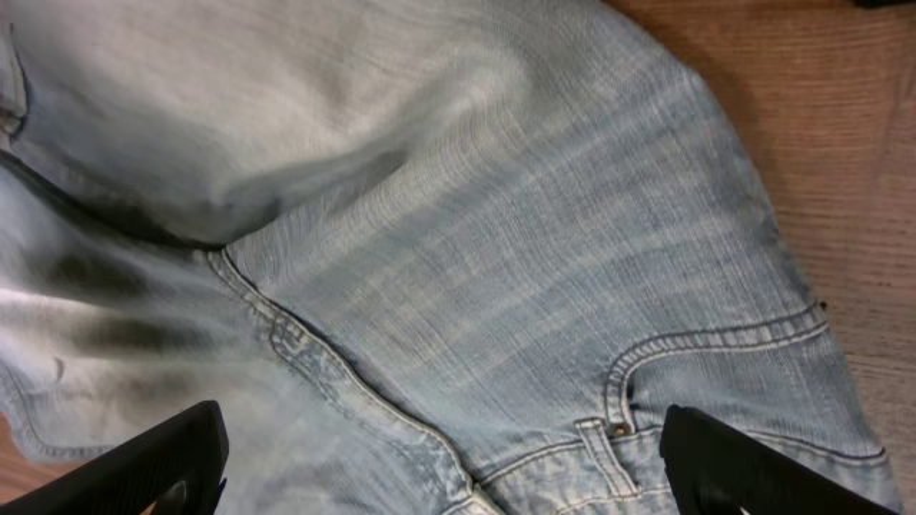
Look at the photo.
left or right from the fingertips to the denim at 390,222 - Left.
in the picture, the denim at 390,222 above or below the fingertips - Above.
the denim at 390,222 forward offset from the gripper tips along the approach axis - 5.7 in.
